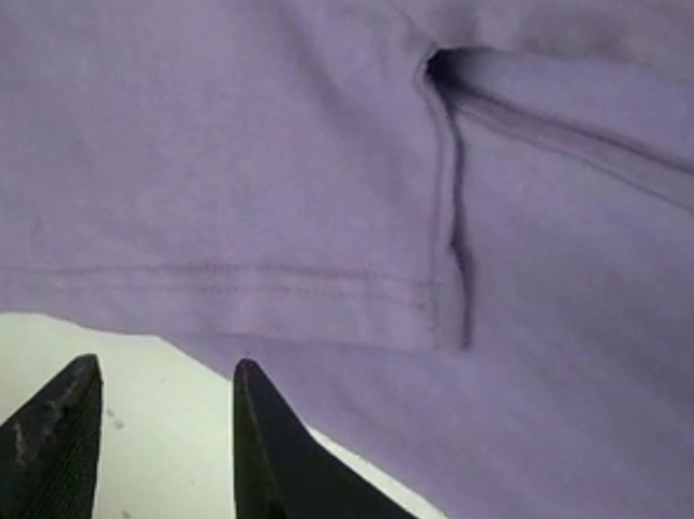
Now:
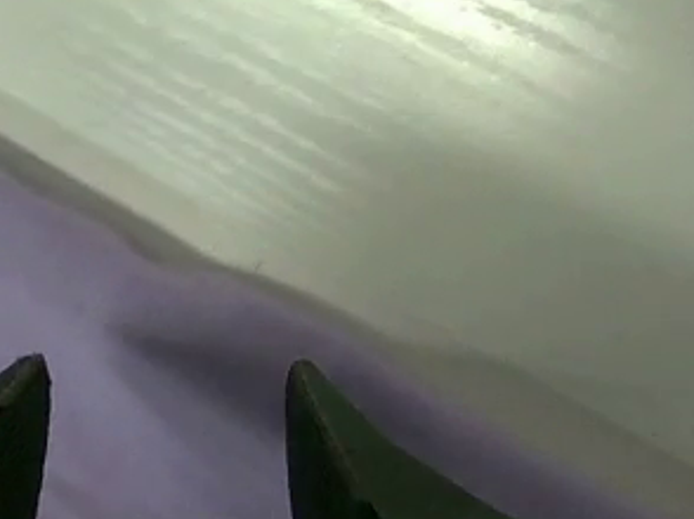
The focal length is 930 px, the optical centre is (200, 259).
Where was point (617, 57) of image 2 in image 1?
out of view
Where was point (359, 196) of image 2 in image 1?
out of view
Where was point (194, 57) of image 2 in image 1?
out of view
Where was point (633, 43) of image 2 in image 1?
out of view
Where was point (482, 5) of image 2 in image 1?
out of view
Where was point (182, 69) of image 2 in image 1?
out of view
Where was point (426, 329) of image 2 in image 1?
out of view
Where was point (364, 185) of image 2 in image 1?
out of view
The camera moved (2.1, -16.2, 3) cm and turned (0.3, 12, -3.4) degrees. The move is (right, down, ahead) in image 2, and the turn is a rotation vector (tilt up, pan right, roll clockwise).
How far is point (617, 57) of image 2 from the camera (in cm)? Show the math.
Same point in image 1: out of view, so can't triangulate
Depth: about 13.4 cm
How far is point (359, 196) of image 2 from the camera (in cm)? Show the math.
Same point in image 1: out of view, so can't triangulate
Depth: about 15.5 cm
